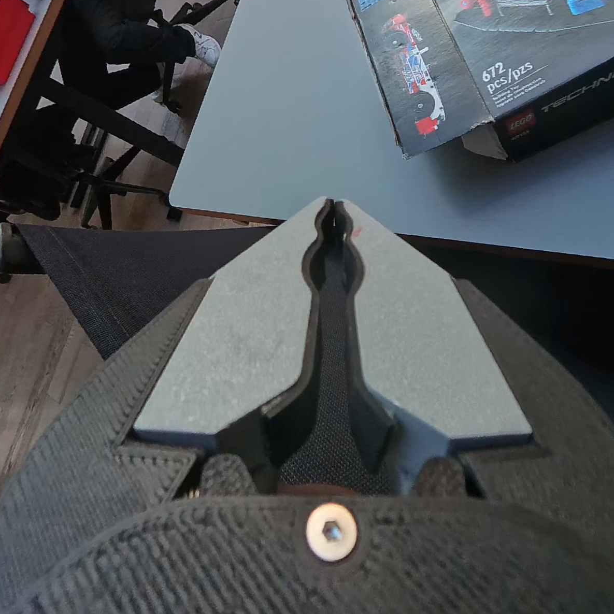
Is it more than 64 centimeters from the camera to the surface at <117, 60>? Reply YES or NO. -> YES.
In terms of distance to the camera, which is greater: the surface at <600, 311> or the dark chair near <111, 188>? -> dark chair near <111, 188>
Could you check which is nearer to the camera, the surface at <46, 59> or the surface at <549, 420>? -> surface at <549, 420>
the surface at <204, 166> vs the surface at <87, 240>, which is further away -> surface at <204, 166>
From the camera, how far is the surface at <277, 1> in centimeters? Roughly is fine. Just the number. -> 56
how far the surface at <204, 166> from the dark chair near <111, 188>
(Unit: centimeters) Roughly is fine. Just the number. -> 165
